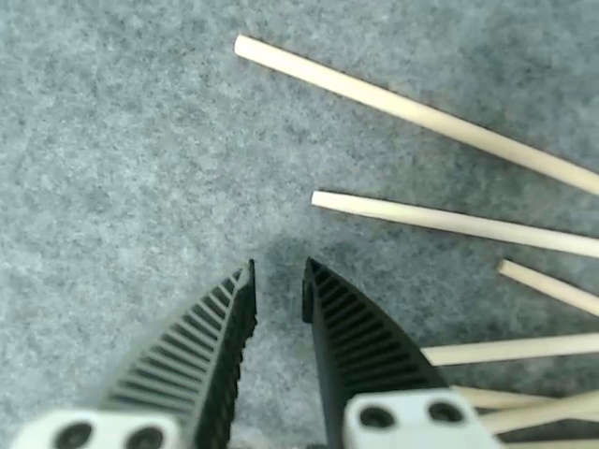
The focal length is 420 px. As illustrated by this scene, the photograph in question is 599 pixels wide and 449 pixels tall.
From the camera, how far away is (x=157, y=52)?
0.380 feet

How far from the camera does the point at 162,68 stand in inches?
4.58

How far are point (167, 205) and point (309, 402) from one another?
0.073 meters

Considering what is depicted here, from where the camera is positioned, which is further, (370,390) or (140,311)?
(140,311)

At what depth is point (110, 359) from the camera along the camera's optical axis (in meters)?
0.128

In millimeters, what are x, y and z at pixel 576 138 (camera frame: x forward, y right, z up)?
(119, 79, 23)

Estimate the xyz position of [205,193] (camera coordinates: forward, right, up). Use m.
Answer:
(0.121, -0.024, 0.008)

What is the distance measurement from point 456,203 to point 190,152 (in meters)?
0.077

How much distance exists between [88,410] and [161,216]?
0.059 meters

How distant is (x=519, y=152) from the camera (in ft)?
0.384

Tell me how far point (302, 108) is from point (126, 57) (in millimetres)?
50

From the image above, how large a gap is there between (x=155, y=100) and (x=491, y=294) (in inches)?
4.36

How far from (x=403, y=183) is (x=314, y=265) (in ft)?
0.113

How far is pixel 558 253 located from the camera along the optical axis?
12.3 cm

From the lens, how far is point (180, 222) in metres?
0.122

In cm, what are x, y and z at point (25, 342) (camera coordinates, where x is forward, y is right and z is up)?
(12.7, -7.9, -3.6)

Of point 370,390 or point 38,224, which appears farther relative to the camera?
point 38,224

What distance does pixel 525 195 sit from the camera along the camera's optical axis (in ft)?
0.397

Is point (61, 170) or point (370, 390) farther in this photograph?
point (61, 170)

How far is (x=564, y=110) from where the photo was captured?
0.117 meters

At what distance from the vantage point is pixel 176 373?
8.4 centimetres
